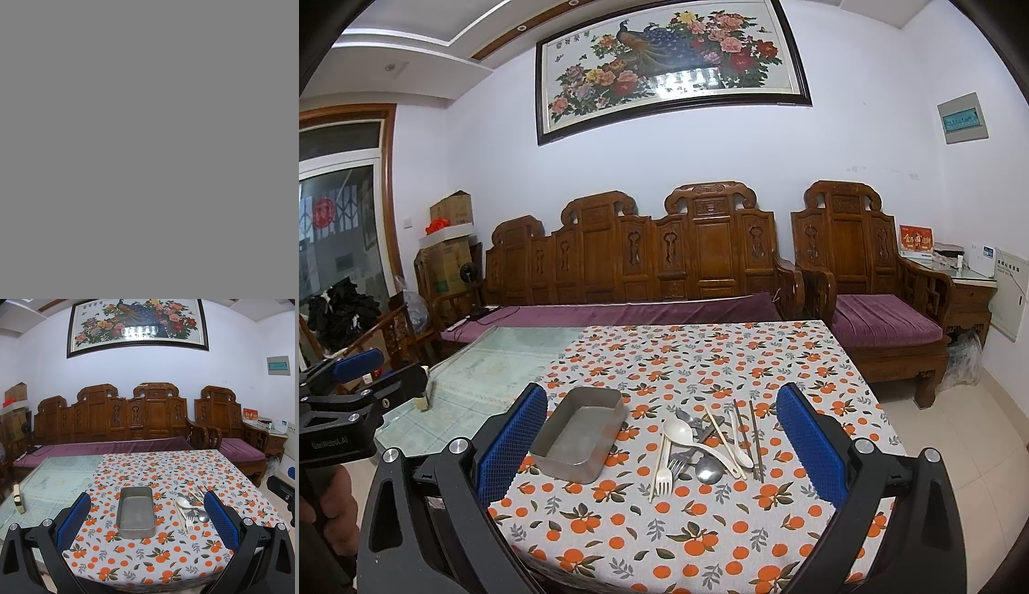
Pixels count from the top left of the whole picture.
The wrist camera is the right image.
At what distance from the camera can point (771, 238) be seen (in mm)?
1439

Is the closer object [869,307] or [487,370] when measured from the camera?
[487,370]

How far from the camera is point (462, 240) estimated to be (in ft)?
5.921

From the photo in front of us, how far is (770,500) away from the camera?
1.032 ft

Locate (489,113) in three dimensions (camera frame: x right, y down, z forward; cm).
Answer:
(-144.6, -162.6, 159.6)

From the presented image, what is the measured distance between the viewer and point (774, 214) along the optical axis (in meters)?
1.453

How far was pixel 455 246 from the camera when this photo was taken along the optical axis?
173.1 cm

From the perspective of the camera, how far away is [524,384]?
2.273 ft

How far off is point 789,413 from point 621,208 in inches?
66.61

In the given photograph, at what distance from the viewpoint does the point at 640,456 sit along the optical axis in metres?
0.438

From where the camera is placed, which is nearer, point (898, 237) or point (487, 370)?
point (487, 370)

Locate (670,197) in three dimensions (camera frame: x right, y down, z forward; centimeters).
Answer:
(5.0, -63.4, 153.6)

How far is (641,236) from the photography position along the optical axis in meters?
1.625

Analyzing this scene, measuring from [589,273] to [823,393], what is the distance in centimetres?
150.8

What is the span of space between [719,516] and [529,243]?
1983 mm

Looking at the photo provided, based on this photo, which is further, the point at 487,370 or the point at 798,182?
the point at 798,182

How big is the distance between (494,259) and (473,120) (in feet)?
4.407
